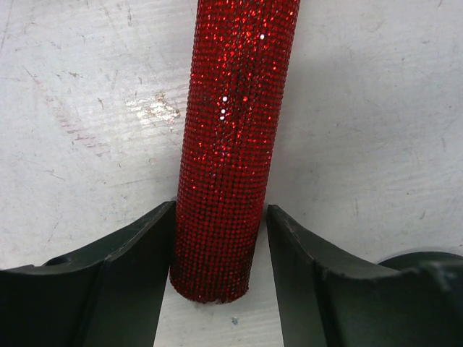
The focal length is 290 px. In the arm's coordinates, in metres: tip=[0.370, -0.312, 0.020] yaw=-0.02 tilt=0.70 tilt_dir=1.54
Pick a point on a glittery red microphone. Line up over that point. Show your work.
Glittery red microphone: pixel (235, 144)
Spot straight below the gripper: (220, 209)
Error right in the picture ≈ 0.007 m
Error up in the picture ≈ 0.036 m
Picture right, in the arm's axes = (cos(yaw), sin(yaw)) = (cos(-0.02), sin(-0.02)) = (1.000, -0.020)
Picture up, in the arm's axes = (-sin(yaw), cos(yaw)) = (0.020, 1.000)
Move = error right × picture right + error up × picture up = 0.007 × (1.000, -0.020) + 0.036 × (0.020, 1.000) = (0.008, 0.036) m
Target = tip + move = (0.370, -0.312) + (0.008, 0.036) = (0.378, -0.276) m
Length of the move = √(0.008² + 0.036²) = 0.037 m
Lined up already (within 0.02 m)? 0.037 ≥ 0.02, so no
